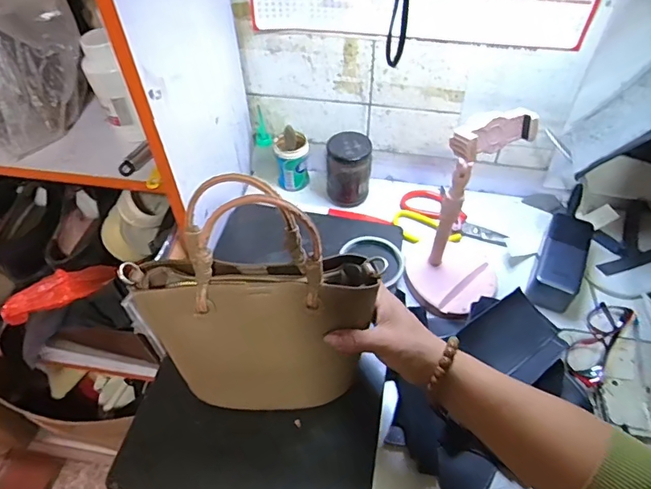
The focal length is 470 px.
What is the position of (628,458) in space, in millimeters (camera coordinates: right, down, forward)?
(228, 160, 351)

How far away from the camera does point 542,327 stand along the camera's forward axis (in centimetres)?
54.9

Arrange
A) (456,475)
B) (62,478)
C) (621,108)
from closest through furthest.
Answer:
(456,475) < (621,108) < (62,478)

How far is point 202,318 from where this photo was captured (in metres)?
0.421

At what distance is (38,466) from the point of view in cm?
124.5

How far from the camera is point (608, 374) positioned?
535 millimetres

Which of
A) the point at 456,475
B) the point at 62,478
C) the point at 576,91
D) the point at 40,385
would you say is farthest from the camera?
the point at 62,478

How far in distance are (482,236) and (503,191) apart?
4.01 inches

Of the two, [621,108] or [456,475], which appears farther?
[621,108]

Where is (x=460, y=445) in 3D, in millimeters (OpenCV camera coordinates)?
(143, 213, 496)

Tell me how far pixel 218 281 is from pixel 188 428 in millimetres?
178

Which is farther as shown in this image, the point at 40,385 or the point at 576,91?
the point at 40,385

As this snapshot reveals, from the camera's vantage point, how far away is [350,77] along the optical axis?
26.33 inches

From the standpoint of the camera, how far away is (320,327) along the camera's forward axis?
42.6cm

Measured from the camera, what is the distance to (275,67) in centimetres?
68.0

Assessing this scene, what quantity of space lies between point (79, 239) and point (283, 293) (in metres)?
0.415

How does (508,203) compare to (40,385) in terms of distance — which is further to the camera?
(40,385)

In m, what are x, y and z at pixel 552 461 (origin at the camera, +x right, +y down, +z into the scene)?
(0.177, 0.169, 0.364)

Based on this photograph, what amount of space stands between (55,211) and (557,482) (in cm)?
65.8

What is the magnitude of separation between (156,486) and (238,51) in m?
0.549

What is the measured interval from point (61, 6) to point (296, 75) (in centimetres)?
30.0

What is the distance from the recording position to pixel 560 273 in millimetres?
564

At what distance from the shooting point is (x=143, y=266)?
428mm
